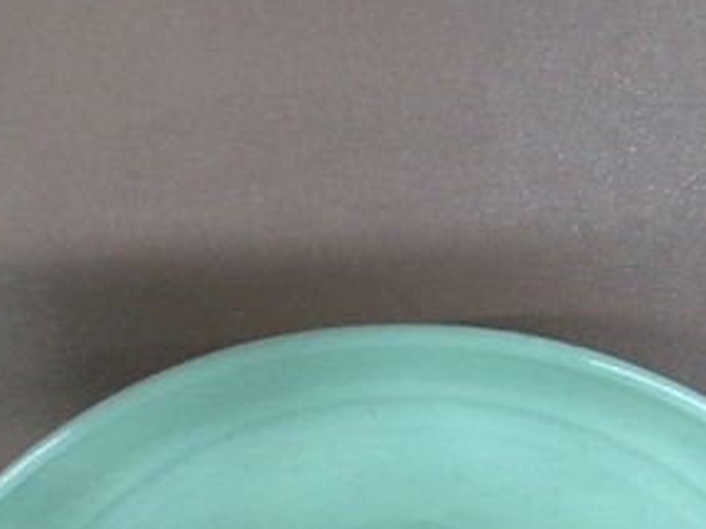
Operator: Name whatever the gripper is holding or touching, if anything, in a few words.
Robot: Nothing visible; no gripper in view
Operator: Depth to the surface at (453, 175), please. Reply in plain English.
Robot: It's 6.6 inches away.
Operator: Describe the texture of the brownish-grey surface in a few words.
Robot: Fine-grained and speckled
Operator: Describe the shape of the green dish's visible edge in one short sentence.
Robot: The visible edge is a smooth, rounded arc.
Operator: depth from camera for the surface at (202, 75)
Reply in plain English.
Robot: Looks like 6.8 inches.
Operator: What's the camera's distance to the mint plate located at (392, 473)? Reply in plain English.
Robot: About 6.5 inches.
